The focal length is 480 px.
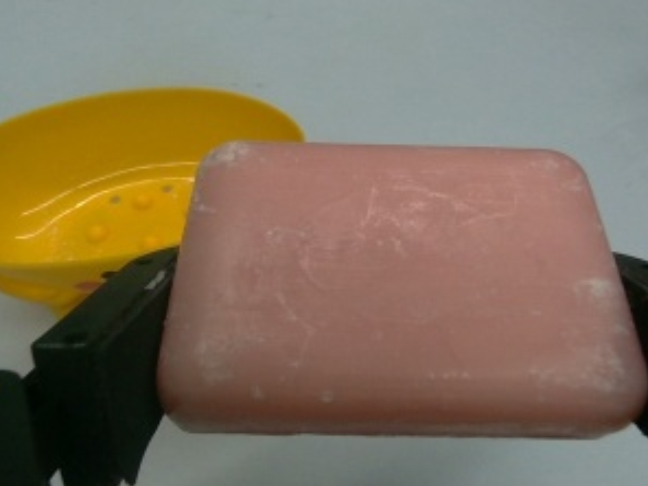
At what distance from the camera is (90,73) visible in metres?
0.270

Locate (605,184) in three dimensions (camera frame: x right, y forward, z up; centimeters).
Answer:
(15.4, 25.4, 3.2)

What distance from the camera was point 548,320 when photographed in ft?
0.237

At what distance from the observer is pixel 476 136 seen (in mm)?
266

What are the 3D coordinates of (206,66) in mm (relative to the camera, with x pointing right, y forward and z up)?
(-68, 280, 103)

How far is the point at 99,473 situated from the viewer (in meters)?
0.068

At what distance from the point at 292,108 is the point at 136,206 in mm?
111

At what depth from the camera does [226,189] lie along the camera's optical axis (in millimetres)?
85

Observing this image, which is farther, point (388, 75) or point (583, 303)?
point (388, 75)

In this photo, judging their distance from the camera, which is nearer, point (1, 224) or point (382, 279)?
point (382, 279)

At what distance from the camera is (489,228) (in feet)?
0.263

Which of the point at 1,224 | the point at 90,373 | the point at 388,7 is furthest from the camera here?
the point at 388,7

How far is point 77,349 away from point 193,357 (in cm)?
1.5

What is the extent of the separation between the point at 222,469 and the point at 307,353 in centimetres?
11.8

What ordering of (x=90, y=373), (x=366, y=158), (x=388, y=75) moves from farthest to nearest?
(x=388, y=75) > (x=366, y=158) > (x=90, y=373)

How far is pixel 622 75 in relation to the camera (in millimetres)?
310

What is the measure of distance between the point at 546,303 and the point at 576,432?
0.020 meters

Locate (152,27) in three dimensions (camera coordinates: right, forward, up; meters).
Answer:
(-0.106, 0.296, 0.133)

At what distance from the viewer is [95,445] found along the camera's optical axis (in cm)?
6.6

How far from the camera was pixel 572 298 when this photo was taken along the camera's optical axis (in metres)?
0.074

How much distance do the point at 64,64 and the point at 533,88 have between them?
279 millimetres

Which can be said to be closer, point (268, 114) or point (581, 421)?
point (581, 421)

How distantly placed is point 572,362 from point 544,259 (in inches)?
0.67
